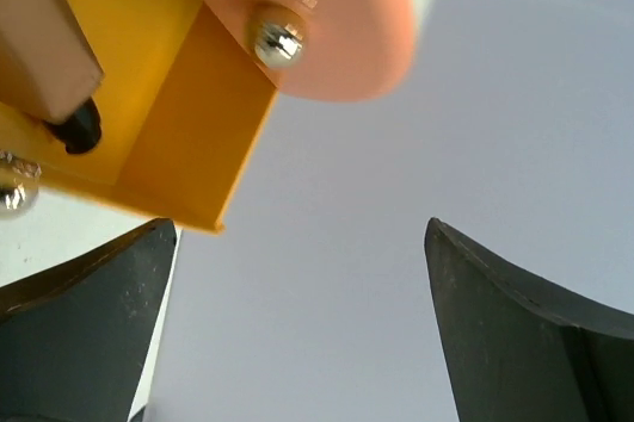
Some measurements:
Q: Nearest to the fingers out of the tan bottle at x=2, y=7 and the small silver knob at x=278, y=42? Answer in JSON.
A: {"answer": "small silver knob"}
